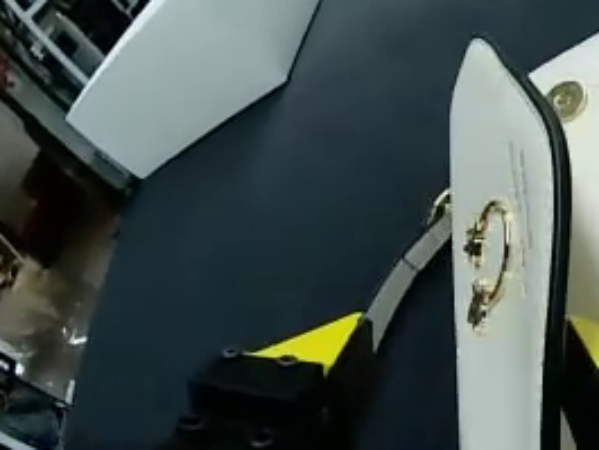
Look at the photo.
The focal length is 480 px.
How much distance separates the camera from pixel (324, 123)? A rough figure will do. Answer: It's 15 inches away.
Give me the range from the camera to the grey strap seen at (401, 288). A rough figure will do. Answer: 9 inches, roughly.
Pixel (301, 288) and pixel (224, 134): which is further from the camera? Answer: Pixel (224, 134) is farther.
